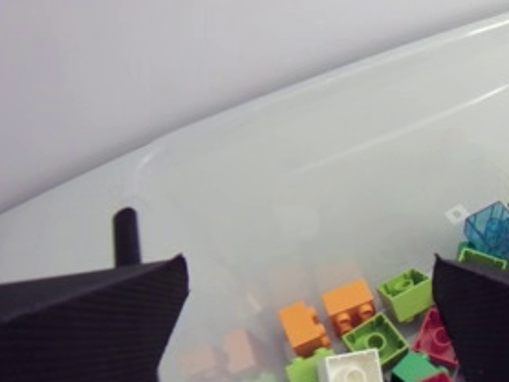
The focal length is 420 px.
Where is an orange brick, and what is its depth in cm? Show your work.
Pixel: (348, 302)
Opposite edges: (329, 315), (372, 294)
Span in the image = sqrt((372 - 329)^2 + (315 - 294)^2) = 48 px
True span: about 3.1 cm
Distance from the camera = focal length * true span / span in the image = 420 * 3.1 / 48 = 27.1 cm
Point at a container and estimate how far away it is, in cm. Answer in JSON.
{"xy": [312, 191], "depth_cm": 21.6}
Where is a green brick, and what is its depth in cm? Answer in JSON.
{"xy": [405, 291], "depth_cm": 26.3}
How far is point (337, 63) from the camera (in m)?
0.538
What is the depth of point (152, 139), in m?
0.500
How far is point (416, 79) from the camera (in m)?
0.203
